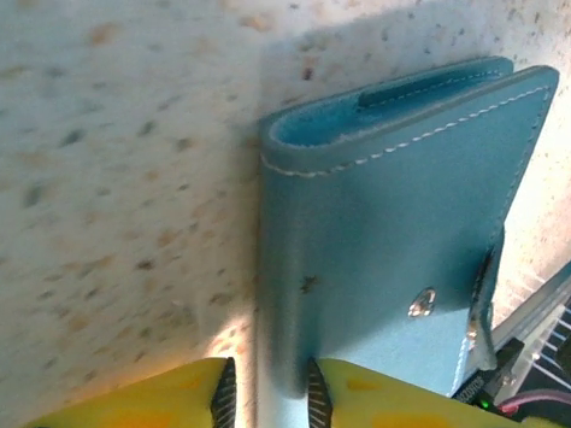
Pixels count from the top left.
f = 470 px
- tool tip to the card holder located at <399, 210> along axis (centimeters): 0.9
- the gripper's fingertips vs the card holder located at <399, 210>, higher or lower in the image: lower
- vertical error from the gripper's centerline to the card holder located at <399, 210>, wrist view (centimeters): 3.4 up
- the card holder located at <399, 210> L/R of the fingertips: right
